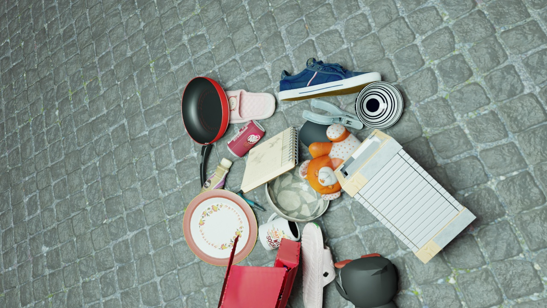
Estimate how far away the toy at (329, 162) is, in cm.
98.5
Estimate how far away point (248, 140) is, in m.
1.148
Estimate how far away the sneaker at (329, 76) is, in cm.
108.6
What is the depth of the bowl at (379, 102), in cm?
102.2
